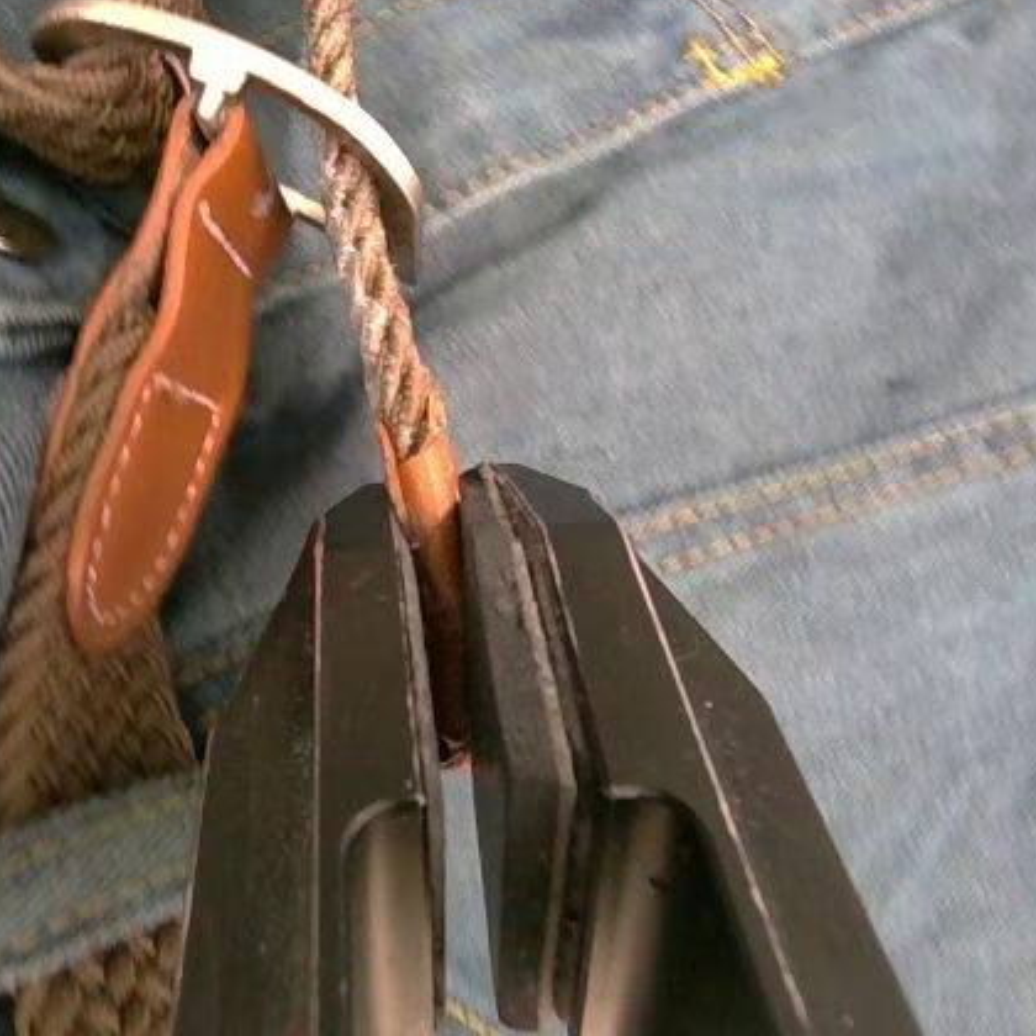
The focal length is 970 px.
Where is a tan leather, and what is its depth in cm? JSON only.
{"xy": [223, 215], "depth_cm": 9.4}
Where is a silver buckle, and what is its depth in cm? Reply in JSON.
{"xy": [223, 62], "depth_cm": 9.4}
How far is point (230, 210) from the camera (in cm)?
9.5
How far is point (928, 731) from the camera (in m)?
0.14
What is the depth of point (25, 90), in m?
0.10
